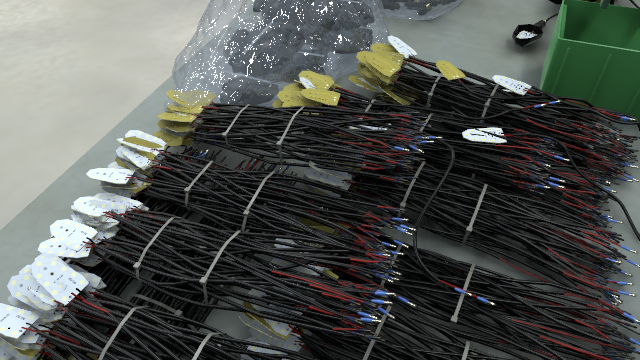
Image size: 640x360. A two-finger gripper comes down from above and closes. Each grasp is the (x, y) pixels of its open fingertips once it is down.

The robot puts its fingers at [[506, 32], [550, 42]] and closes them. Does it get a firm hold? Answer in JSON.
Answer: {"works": true}

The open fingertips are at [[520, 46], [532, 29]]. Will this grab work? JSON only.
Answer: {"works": false, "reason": "too_narrow"}

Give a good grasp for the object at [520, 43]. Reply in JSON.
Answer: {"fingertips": [[509, 33], [546, 41]]}

